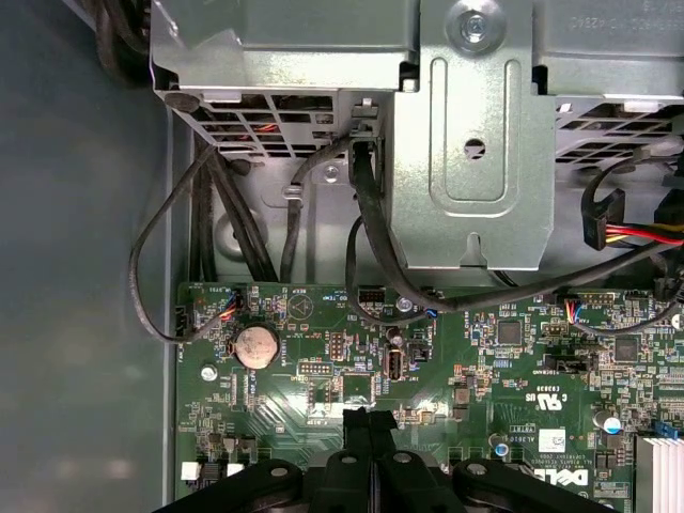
The camera depth at the spot at (202, 377) is 20.6 cm.
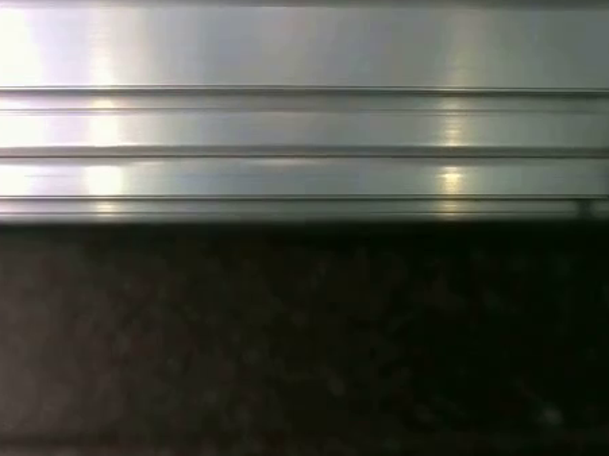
The camera depth at the spot at (542, 55) is 21.0 cm.
